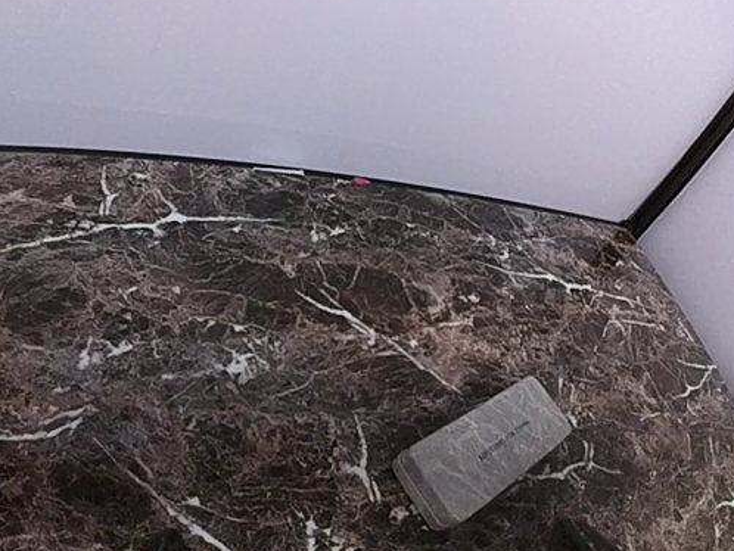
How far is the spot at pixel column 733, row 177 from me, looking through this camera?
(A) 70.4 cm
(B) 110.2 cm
(A)
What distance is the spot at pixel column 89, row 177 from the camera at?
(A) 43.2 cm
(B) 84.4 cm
(A)
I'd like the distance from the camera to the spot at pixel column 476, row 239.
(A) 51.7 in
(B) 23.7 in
(B)
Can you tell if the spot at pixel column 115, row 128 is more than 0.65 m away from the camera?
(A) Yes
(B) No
(B)
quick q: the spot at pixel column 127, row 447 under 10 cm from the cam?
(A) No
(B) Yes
(A)
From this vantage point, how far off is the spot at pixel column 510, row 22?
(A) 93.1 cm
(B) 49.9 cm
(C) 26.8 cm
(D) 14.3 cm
(B)
